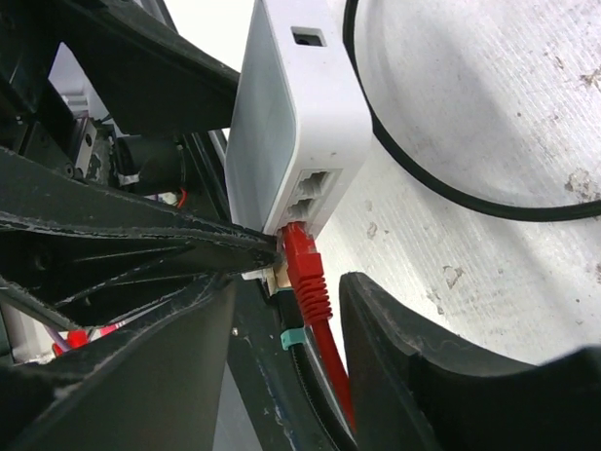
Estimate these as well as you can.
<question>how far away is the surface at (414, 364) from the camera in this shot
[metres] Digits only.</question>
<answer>0.067</answer>
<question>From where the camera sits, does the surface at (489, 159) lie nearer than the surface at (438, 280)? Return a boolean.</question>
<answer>true</answer>
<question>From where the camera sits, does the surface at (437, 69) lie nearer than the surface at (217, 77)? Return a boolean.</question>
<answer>false</answer>
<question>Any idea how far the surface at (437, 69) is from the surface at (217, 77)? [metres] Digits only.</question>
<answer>0.115</answer>
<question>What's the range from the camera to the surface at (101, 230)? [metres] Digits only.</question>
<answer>0.115</answer>
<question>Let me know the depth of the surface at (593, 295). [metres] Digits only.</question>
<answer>0.186</answer>
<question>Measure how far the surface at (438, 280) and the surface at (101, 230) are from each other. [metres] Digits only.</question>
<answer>0.189</answer>
